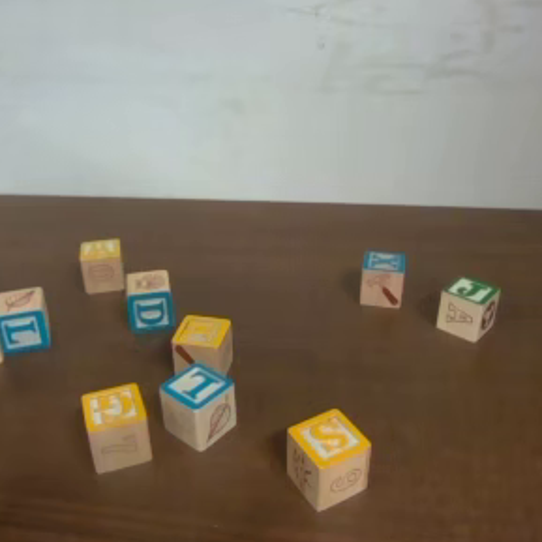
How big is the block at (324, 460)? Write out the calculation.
Physical span: about 4.5 cm
Edges: (290, 478), (367, 439)
Span in the image = sqrt((367 - 290)^2 + (478 - 439)^2) = 86 px
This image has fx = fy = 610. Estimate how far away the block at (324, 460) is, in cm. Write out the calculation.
Distance from the camera = focal length * physical span / span in the image = 610 * 4.5 / 86 = 31.9 cm
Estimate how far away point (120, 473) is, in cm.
32.4
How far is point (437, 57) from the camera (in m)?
0.564
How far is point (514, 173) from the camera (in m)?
0.613
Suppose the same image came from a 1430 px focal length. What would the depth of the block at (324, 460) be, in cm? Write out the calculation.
Distance from the camera = focal length * physical span / span in the image = 1430 * 4.5 / 86 = 74.8 cm
